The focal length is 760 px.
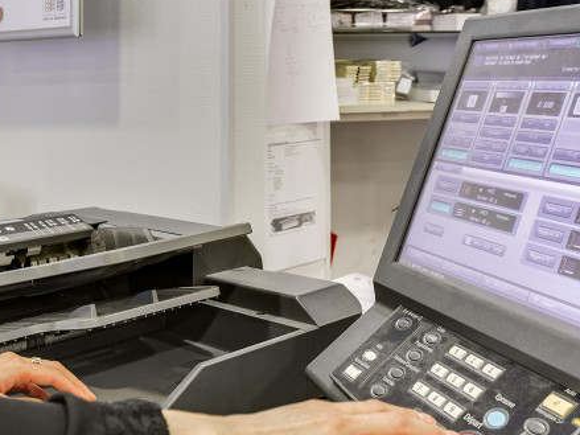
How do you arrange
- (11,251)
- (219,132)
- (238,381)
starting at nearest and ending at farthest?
(238,381), (11,251), (219,132)

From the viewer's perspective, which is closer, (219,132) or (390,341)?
(390,341)

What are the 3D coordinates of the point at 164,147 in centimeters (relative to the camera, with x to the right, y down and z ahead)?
(-24, -14, 151)

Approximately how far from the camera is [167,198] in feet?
4.98

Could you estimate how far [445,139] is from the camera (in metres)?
0.70

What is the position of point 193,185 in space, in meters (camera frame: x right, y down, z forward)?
(-0.18, -0.06, 1.46)

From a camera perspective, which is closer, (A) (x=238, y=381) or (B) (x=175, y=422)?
(B) (x=175, y=422)

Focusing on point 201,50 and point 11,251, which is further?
point 201,50

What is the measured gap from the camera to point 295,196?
1582 mm

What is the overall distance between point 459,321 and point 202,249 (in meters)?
0.51

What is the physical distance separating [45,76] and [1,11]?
0.54 feet

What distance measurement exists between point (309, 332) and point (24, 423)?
465 mm

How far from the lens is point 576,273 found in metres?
0.54

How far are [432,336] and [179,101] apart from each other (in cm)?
95

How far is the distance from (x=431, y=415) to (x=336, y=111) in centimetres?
107

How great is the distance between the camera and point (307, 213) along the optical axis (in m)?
1.62

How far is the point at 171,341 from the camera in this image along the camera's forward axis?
3.42 ft

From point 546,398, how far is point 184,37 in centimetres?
109

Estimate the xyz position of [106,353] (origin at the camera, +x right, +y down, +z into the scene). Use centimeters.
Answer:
(-24, 18, 100)

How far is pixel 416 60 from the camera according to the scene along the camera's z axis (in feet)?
8.99

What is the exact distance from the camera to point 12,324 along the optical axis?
863 millimetres

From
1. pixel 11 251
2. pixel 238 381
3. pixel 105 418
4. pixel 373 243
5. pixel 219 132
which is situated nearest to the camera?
pixel 105 418

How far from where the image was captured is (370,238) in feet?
9.30
